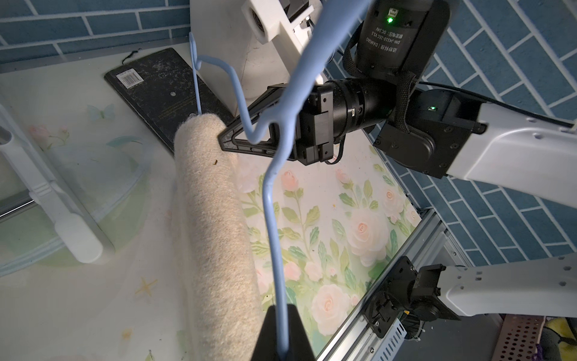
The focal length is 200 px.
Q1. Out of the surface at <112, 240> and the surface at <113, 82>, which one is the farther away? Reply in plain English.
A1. Looks like the surface at <113, 82>.

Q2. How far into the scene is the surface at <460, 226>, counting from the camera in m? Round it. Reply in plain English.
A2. It's about 0.61 m away.

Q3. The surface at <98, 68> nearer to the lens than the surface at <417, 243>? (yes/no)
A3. yes

